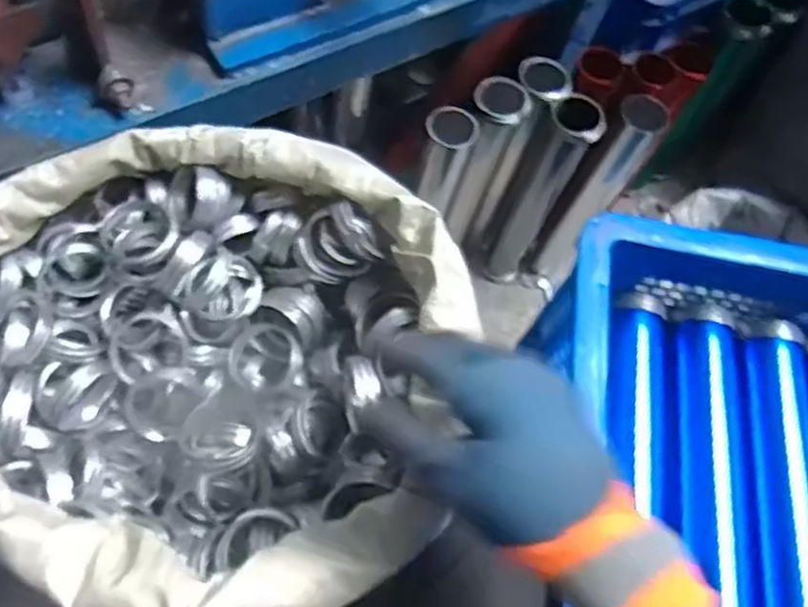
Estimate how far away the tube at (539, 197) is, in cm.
97.0
